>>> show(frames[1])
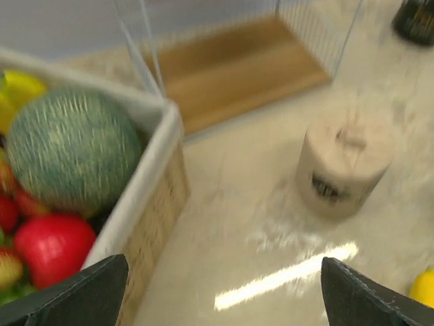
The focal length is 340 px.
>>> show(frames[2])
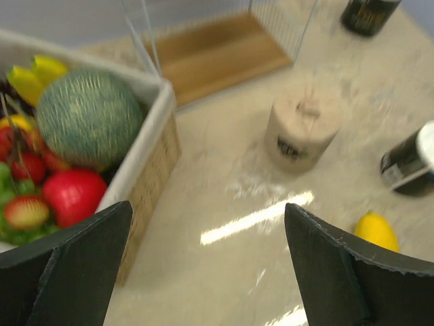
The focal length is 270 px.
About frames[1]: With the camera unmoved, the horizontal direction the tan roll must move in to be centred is left.
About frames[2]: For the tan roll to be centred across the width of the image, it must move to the left.
